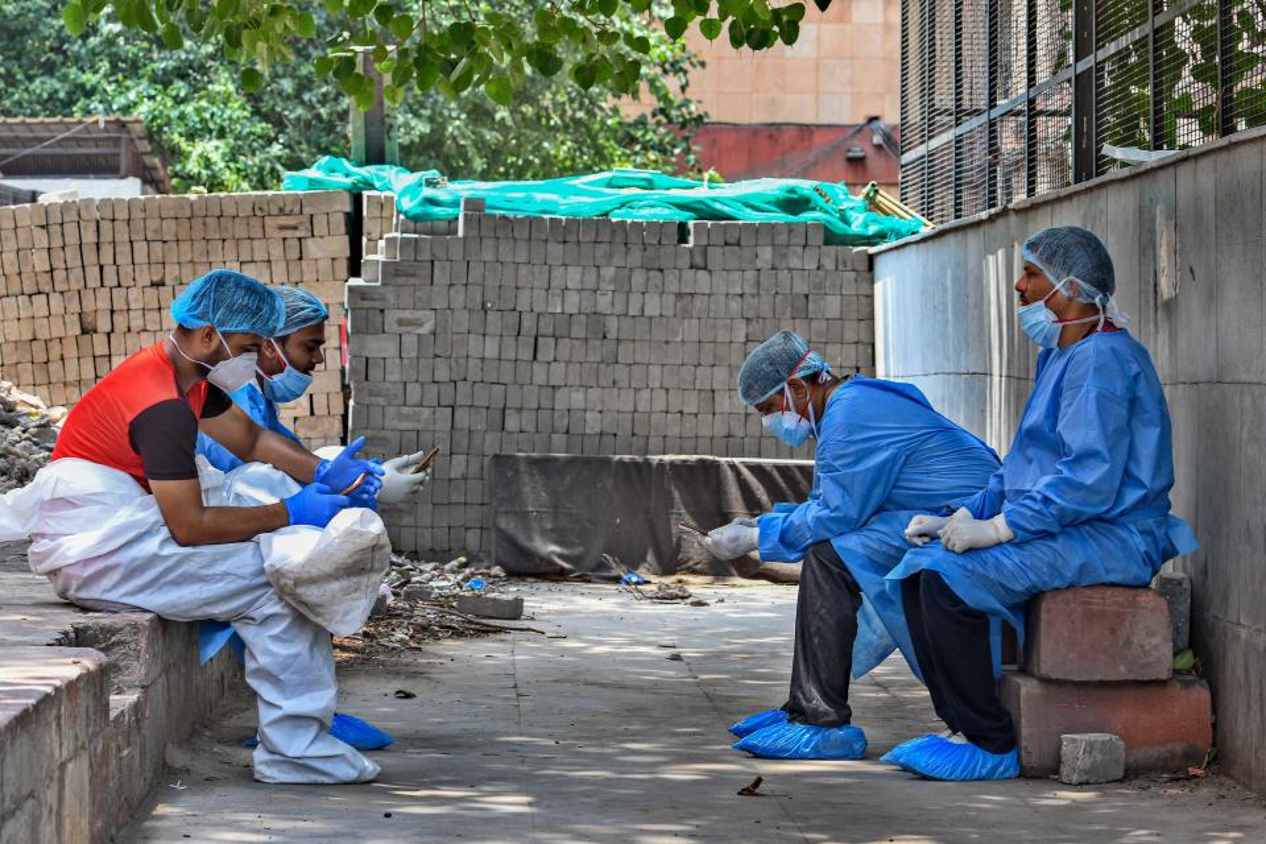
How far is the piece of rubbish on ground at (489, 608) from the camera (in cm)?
1759.4
